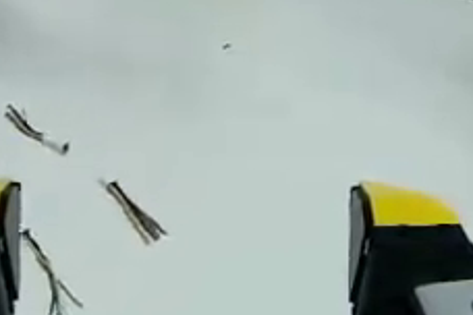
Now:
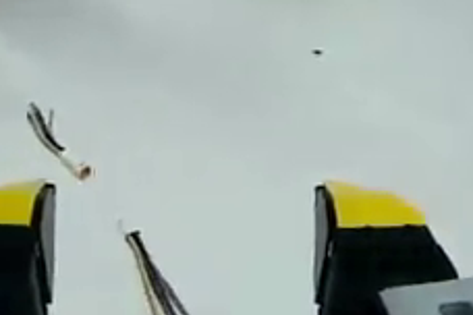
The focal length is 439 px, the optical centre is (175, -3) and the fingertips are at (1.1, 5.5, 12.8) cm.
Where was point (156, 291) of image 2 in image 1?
[140, 220]
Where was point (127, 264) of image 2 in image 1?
[110, 206]
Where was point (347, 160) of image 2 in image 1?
[270, 130]
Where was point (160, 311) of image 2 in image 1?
[145, 234]
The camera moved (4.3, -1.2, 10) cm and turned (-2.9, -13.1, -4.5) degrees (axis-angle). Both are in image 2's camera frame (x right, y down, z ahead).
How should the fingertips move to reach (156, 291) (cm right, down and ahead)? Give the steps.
Same point in image 1: (140, 220)
Lens distortion: too large to triangulate
Depth by eye ≈ 21.2 cm
Right of the camera ≈ -1.1 cm
Down from the camera ≈ 17.0 cm
From the fingertips = (right, down, depth) − fingertips = (-1.1, 17.0, 21.2) − (1.1, 5.5, 12.8) = (-2.2, 11.5, 8.4) cm
Between the fingers? no
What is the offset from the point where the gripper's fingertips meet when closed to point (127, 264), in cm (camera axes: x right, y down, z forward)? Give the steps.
Same point in image 1: (110, 206)
Lens distortion: too large to triangulate
Depth by eye ≈ 22.8 cm
Right of the camera ≈ -2.9 cm
Down from the camera ≈ 16.1 cm
From the fingertips = (right, down, depth) − fingertips = (-2.9, 16.1, 22.8) − (1.1, 5.5, 12.8) = (-4.0, 10.6, 10.0) cm
Between the fingers? no
